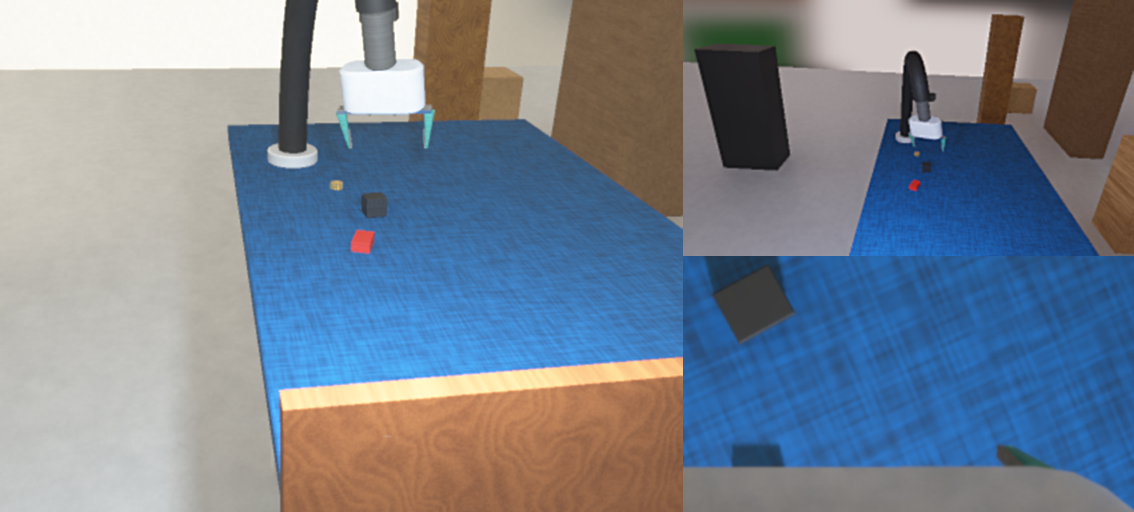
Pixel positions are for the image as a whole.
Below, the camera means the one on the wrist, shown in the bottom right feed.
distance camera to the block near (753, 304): 0.24 m
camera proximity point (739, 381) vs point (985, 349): point (739, 381)
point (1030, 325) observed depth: 0.32 m
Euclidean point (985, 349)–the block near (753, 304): 0.14 m
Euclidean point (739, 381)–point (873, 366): 0.08 m
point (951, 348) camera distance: 0.30 m
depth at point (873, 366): 0.29 m
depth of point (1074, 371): 0.33 m
